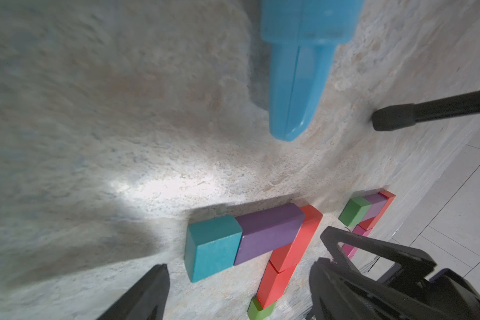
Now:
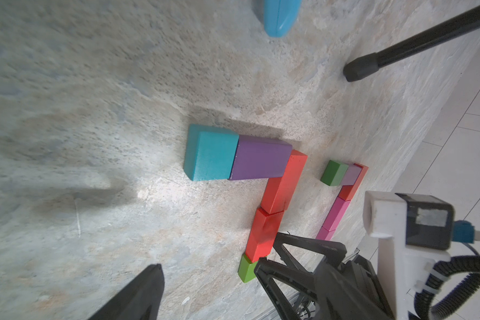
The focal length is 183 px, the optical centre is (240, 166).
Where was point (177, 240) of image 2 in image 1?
[183, 310]
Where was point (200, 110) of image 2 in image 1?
[199, 210]
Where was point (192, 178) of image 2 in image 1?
[191, 278]
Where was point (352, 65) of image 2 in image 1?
[383, 117]
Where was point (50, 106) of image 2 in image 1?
[36, 262]
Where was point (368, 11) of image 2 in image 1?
[407, 49]
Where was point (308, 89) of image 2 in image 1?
[326, 149]
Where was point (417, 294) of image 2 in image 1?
moved
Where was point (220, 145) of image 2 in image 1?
[221, 247]
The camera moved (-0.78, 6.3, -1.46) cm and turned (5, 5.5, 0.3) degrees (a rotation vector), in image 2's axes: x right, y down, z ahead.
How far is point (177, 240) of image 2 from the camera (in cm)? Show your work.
Same point in image 1: (183, 310)
Lens distortion: small, but non-square pixels can throw off triangulation
Estimated depth ≈ 14.2 cm
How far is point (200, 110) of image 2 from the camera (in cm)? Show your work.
Same point in image 1: (199, 210)
Lens distortion: small
With the camera's turn undone = (199, 210) rotated by (-5, -5.5, -0.3) degrees = (179, 229)
Disparity in y = 229 - 110 = 119 px
Pixels from centre = 229 - 166 = 63 px
Depth = (focal length × move down - pixels from centre × move ahead) / disparity = (183 × 6.3 - 63 × (-1.46)) / 119 = (1152.9 - (-91.98)) / 119 = 1244.88 / 119 = 10.5 cm
